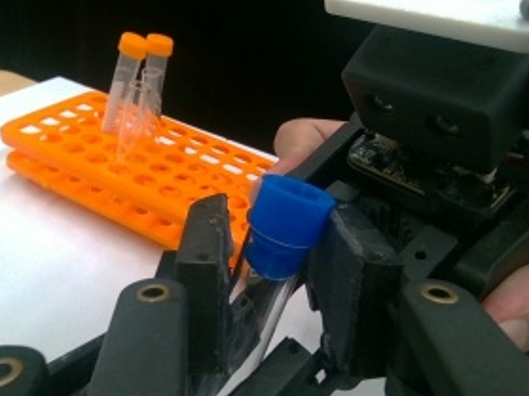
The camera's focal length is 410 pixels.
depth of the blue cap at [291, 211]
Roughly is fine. 0.09 meters
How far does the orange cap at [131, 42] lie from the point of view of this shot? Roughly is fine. 0.31 meters
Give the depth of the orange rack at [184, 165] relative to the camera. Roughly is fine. 0.34 meters
